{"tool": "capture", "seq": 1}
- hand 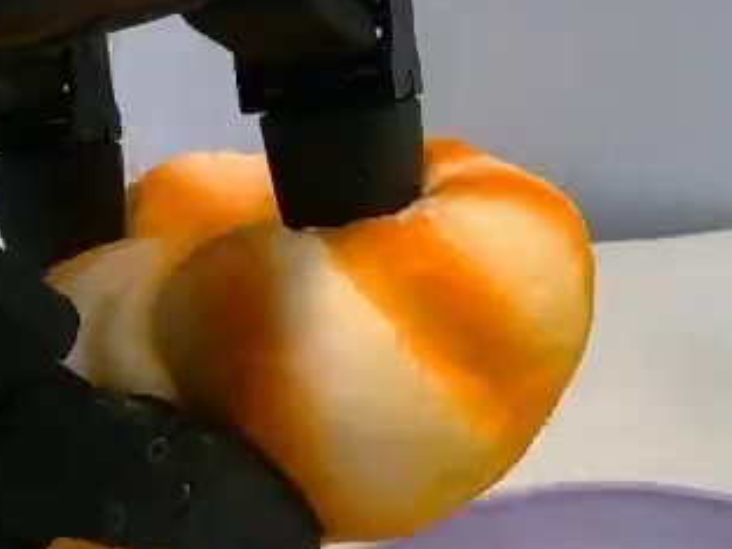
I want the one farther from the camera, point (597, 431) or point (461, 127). point (461, 127)
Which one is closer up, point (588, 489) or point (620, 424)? point (588, 489)
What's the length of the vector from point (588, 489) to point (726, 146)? about 26 cm
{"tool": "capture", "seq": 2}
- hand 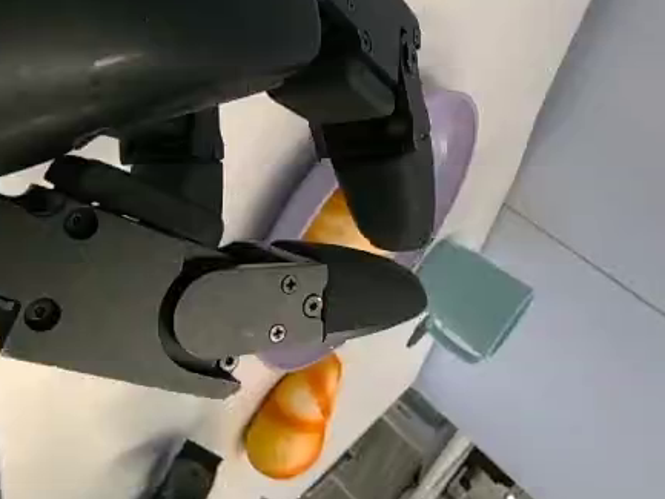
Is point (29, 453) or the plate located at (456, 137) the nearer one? point (29, 453)
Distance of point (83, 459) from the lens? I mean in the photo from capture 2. about 32 cm
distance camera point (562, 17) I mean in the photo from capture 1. about 43 cm
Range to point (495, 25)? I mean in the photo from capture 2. about 40 cm
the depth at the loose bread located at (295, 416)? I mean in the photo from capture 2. about 47 cm
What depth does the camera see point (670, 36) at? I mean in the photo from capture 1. about 43 cm
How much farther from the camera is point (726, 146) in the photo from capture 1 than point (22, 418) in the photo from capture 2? 20 cm
